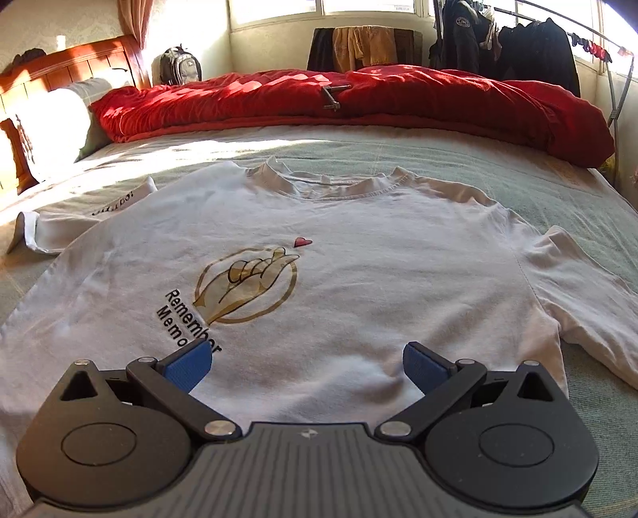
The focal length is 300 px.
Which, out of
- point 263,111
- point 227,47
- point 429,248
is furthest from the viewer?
point 227,47

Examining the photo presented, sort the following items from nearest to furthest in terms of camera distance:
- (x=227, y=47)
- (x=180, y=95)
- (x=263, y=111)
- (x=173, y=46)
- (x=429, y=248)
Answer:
1. (x=429, y=248)
2. (x=263, y=111)
3. (x=180, y=95)
4. (x=173, y=46)
5. (x=227, y=47)

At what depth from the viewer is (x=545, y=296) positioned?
16.8cm

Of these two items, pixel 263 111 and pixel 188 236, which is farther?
pixel 263 111

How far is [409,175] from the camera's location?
0.335 m

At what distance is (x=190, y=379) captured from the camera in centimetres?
10.6

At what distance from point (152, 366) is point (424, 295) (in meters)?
0.166

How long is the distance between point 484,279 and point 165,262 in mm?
263

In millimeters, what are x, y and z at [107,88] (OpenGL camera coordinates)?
(-899, 825, -896)

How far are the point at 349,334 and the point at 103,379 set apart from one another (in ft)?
0.443

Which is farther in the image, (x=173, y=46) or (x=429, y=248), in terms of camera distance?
(x=173, y=46)

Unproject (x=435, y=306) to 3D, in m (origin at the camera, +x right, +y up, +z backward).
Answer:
(0.082, -0.021, -0.180)

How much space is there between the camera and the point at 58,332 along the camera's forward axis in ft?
0.602

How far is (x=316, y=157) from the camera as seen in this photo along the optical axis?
1.461 feet

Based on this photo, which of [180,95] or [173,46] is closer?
[180,95]

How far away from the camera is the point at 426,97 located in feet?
1.781

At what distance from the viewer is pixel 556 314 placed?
0.152m

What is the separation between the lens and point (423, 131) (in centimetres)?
55.5

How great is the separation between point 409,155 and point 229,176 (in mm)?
278

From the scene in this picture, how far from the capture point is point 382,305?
18.6cm

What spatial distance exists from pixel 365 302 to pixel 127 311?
0.594 feet

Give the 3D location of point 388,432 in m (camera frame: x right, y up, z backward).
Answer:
(0.017, -0.034, -0.055)

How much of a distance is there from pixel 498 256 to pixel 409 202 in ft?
0.379
